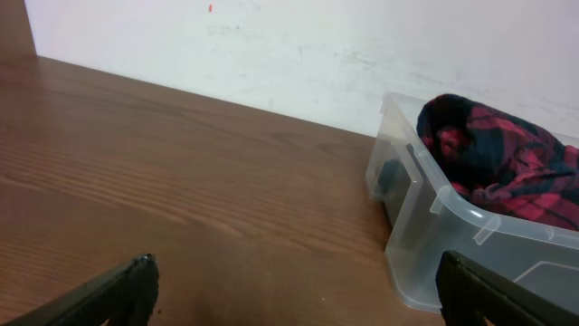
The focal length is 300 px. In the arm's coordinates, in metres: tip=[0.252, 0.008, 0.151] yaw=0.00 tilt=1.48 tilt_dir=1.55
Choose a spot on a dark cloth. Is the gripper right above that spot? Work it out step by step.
Dark cloth: at (507, 164)
Going straight down, the gripper lands: below the image
Error right in the image ≈ 0.182 m
Error up in the image ≈ 0.137 m
Image right, in the arm's axes = (cos(yaw), sin(yaw)) = (cos(0.00), sin(0.00)) = (1.000, 0.000)
Image up, in the arm's axes = (-sin(yaw), cos(yaw)) = (0.000, 1.000)
Move = error right × image right + error up × image up = 0.182 × (1.000, 0.000) + 0.137 × (0.000, 1.000) = (0.182, 0.137) m
Goal = tip + move = (0.252, 0.008) + (0.182, 0.137) = (0.434, 0.145) m
Length of the move = √(0.182² + 0.137²) = 0.228 m
Lined up (within 0.02 m)? 0.228 ≥ 0.02, so no
